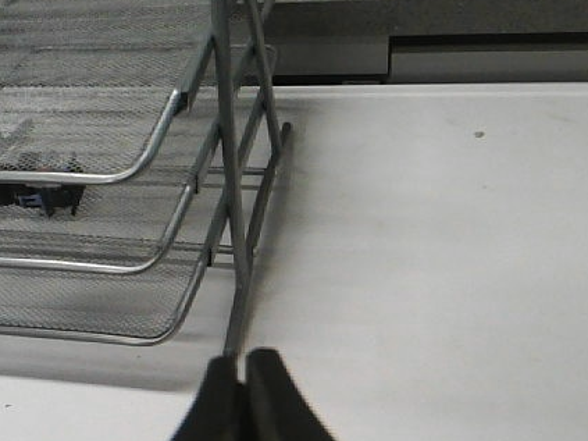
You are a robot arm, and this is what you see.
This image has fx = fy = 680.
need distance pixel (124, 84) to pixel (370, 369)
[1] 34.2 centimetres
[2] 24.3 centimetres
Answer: 2
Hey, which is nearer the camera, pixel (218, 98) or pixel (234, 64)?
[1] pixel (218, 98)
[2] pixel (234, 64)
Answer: 1
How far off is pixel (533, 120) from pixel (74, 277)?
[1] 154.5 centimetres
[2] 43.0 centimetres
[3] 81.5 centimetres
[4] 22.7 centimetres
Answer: 2
